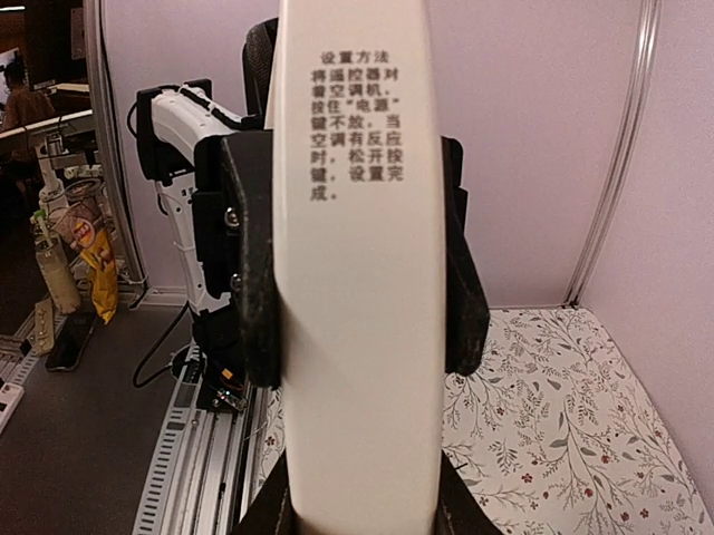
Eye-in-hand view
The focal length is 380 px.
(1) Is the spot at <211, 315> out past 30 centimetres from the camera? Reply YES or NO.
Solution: YES
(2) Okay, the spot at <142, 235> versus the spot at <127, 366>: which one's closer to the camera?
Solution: The spot at <127, 366>
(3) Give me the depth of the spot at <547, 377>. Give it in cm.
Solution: 62.0 centimetres
